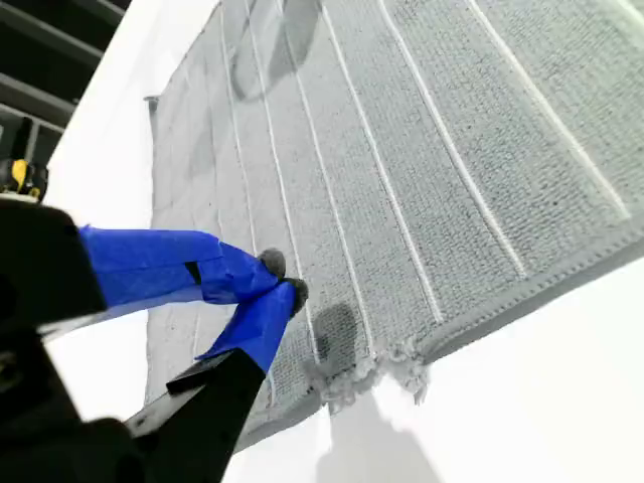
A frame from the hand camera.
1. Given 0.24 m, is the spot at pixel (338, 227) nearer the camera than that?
Yes.
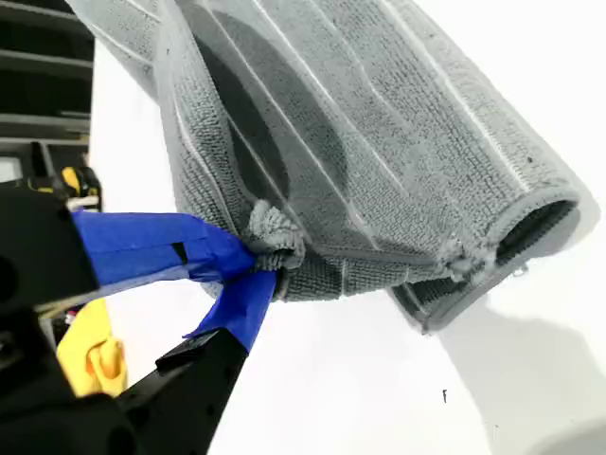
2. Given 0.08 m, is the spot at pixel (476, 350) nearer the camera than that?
No.
